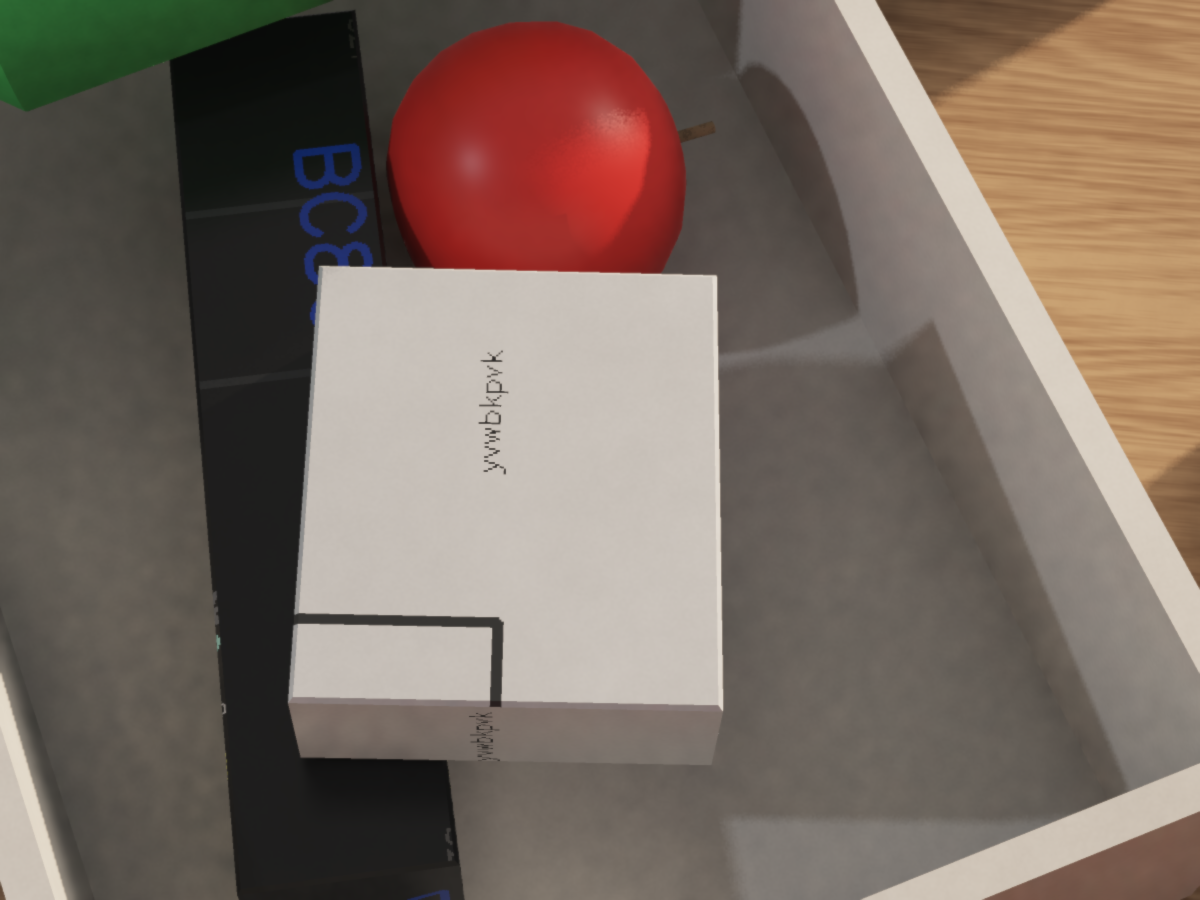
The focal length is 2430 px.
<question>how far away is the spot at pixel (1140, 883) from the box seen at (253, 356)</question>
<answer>The spot at pixel (1140, 883) lies at a distance from the box seen at (253, 356) of about 18.8 centimetres.</answer>
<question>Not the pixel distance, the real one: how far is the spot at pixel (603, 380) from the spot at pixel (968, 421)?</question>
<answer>The Euclidean distance from the spot at pixel (603, 380) to the spot at pixel (968, 421) measures 8.3 centimetres.</answer>
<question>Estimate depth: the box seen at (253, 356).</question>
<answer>Relative to the camera, the box seen at (253, 356) sits at a depth of 45.7 centimetres.</answer>
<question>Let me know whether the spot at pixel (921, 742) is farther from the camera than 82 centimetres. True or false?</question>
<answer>False.</answer>
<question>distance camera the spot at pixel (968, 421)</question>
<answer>The spot at pixel (968, 421) lies at roughly 46.9 centimetres from the camera.</answer>
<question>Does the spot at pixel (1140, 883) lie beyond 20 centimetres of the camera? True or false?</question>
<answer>True.</answer>
